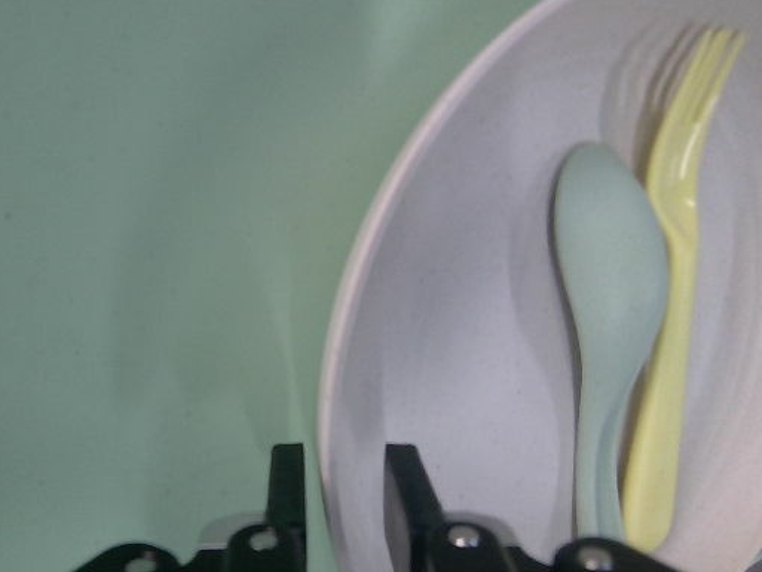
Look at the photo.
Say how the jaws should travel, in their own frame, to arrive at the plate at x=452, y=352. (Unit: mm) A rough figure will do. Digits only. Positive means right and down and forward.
28, -25, 27
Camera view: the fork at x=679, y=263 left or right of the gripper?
right
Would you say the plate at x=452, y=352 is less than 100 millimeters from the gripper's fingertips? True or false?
True
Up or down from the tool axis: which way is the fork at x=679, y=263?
up
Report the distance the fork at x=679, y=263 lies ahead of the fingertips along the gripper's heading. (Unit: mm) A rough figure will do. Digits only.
53
